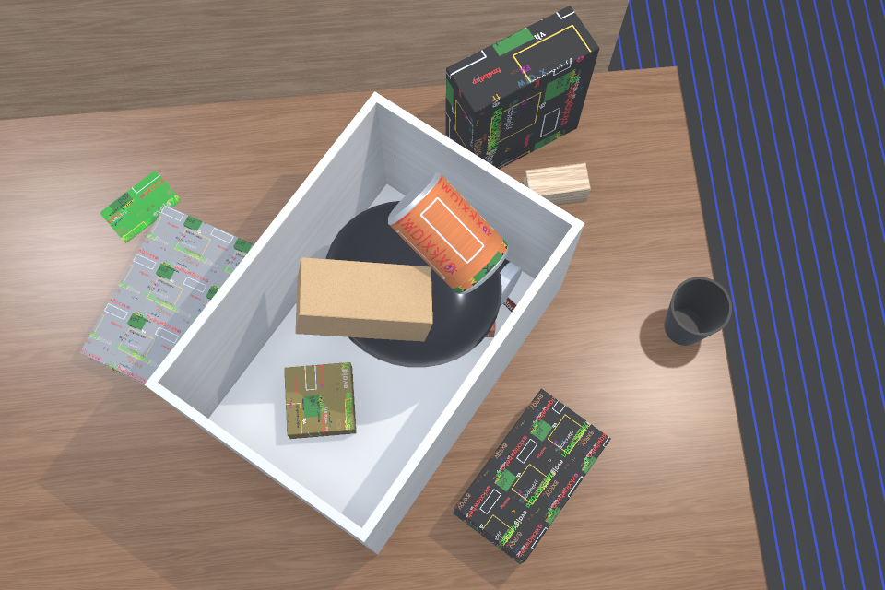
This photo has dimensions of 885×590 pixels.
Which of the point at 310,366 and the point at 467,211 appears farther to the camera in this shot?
the point at 310,366

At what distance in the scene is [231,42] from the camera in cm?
164.8

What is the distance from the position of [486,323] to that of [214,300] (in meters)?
0.292

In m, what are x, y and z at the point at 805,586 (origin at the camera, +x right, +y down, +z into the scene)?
(0.704, 0.566, 2.027)

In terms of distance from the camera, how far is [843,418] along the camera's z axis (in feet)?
6.964

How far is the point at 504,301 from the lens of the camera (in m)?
1.244

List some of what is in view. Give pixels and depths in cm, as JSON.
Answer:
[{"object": "box", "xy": [531, 476], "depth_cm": 112.8}]

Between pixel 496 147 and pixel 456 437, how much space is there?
34.3 cm

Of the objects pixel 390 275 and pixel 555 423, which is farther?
pixel 555 423

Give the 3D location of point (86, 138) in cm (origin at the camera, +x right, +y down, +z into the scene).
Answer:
(-45.0, -19.7, 131.8)

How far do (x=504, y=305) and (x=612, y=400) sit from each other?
16.9cm

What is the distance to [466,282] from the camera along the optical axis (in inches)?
41.58

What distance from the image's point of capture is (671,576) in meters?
1.164

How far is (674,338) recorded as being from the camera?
1.227 meters

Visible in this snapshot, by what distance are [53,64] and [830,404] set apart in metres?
1.599

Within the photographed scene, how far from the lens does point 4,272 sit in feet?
4.154

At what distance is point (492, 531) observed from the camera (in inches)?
43.75

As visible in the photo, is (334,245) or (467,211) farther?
(334,245)
